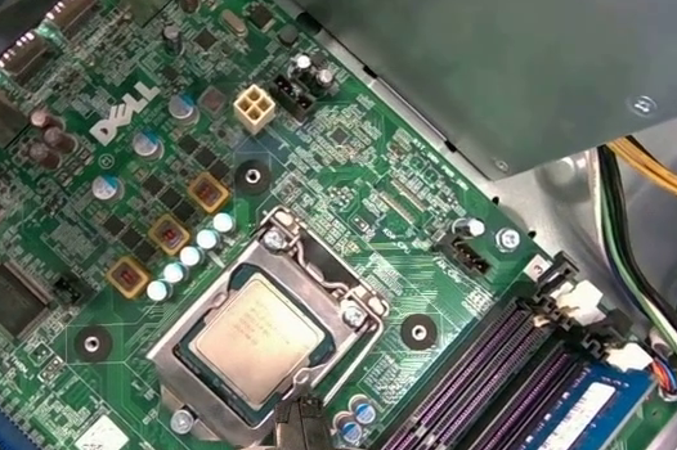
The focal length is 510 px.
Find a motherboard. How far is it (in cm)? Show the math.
Pixel: (193, 228)
Opposite edges: (17, 429), (362, 81)
Apparent size = √((362 - 17)² + (429 - 81)²) = 490 px
Physical size ≈ 16.0 cm
Distance from the camera = focal length × physical size / apparent size = 510 × 16.0 / 490 = 16.7 cm
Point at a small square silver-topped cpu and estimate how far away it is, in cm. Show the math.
Pixel: (259, 337)
Opposite edges: (221, 377), (291, 303)
Apparent size = √((291 - 221)² + (377 - 303)²) = 102 px
Physical size ≈ 3.2 cm
Distance from the camera = focal length × physical size / apparent size = 510 × 3.2 / 102 = 16.0 cm
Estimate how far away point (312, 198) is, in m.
0.17
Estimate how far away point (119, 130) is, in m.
0.17
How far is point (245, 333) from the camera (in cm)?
16.0
